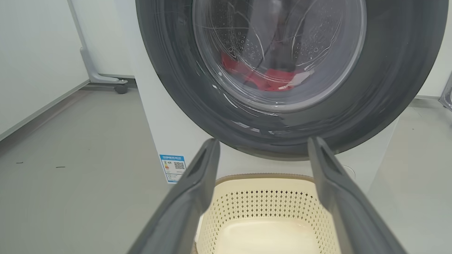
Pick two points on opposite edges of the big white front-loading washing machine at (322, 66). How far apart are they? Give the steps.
Actual size ~ 50.6 cm
Edge pixels: (133, 66), (431, 66)
Size in the image = 431 - 133 = 298 px
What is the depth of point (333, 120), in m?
0.42
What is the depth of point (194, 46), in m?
0.42
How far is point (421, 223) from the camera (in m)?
0.56
